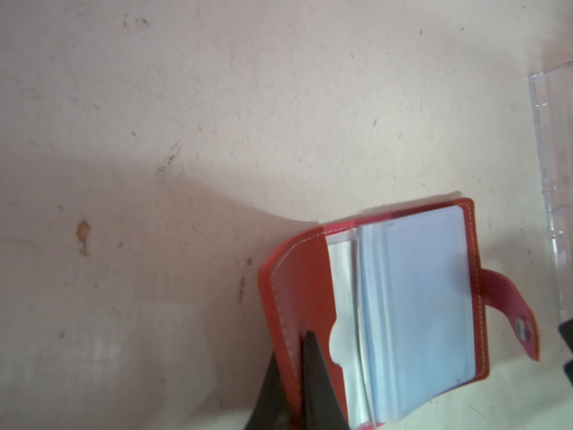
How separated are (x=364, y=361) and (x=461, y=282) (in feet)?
0.240

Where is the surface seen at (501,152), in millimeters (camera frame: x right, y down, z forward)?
(142, -39, 153)

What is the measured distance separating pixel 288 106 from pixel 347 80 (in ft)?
0.109

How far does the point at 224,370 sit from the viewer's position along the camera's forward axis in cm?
9.9

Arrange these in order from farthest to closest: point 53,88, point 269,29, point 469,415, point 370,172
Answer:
1. point 469,415
2. point 370,172
3. point 269,29
4. point 53,88

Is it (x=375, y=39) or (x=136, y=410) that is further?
(x=375, y=39)

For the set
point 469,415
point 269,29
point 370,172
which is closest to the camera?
point 269,29

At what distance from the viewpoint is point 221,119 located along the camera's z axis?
0.091m

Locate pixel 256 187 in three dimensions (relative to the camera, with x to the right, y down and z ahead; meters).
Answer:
(-0.012, -0.010, 0.098)

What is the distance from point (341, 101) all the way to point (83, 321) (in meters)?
0.126

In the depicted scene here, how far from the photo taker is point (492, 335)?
15.9 centimetres

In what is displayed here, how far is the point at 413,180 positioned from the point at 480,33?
0.101m

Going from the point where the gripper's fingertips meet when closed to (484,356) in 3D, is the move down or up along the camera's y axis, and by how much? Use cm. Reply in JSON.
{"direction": "down", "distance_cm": 3.2}

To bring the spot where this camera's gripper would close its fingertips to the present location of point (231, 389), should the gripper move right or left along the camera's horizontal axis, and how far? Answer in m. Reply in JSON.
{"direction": "left", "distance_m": 0.026}

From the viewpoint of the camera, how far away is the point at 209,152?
0.091 meters

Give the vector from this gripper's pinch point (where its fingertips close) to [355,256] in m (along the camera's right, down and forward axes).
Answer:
(0.030, -0.030, 0.019)

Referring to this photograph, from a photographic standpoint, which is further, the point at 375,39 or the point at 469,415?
the point at 469,415

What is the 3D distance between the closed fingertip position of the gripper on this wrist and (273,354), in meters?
0.019

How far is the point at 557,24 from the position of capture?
0.172 meters

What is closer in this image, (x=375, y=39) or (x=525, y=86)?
(x=375, y=39)

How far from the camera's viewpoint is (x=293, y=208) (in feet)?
0.341

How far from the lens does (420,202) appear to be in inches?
5.07

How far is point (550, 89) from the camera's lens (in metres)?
0.171

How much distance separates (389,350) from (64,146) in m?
0.155

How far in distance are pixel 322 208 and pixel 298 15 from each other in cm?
7.7

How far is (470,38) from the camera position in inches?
5.42

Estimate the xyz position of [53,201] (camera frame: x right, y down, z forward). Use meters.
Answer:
(-0.072, -0.004, 0.077)
